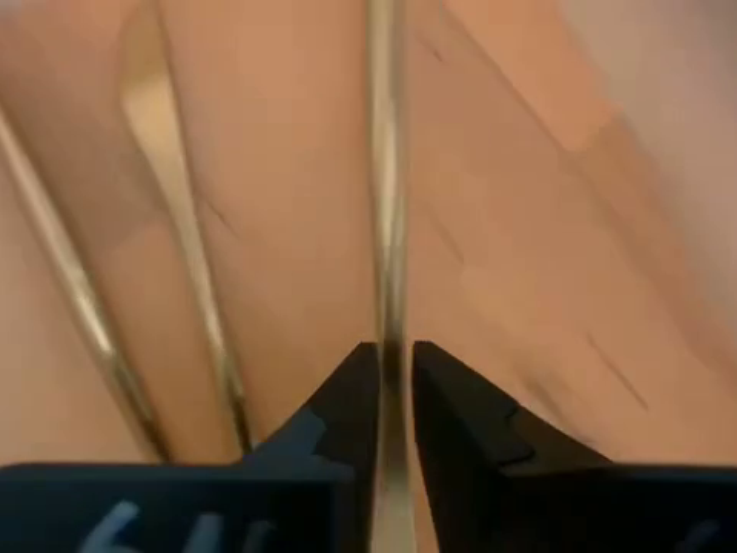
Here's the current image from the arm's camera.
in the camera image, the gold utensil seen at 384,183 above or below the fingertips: above
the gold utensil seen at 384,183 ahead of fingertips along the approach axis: 1.8 in
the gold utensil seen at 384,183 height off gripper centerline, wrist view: 1.2 in up
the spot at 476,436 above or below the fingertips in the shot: below
